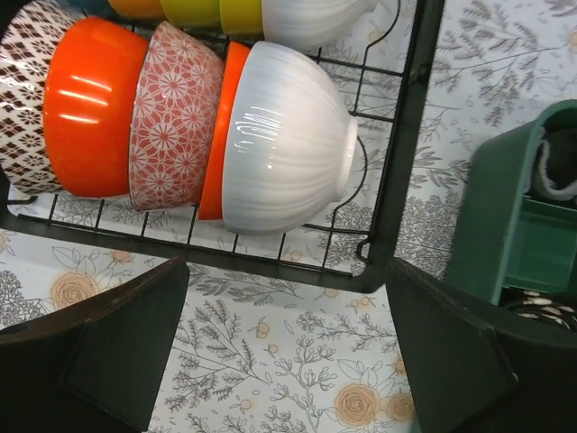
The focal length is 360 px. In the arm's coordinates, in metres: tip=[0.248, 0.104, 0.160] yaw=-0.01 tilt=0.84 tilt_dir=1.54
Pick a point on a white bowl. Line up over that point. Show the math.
White bowl: pixel (291, 143)
Going straight down, the gripper lands at: (284, 238)
Offset right in the image: about 0.003 m
Offset up in the image: about 0.056 m
Image right, in the arm's axes = (cos(yaw), sin(yaw)) = (cos(-0.01), sin(-0.01)) = (1.000, -0.010)
Image up, in the arm's axes = (-sin(yaw), cos(yaw)) = (0.010, 1.000)
Move = offset right * image right + offset up * image up = 0.003 * (1.000, -0.010) + 0.056 * (0.010, 1.000) = (0.004, 0.056) m
Goal = tip + move = (0.248, 0.104) + (0.004, 0.056) = (0.252, 0.160) m
Length of the move = sqrt(0.004^2 + 0.056^2) = 0.056 m
Already lined up (within 0.02 m)? 0.056 >= 0.02, so no
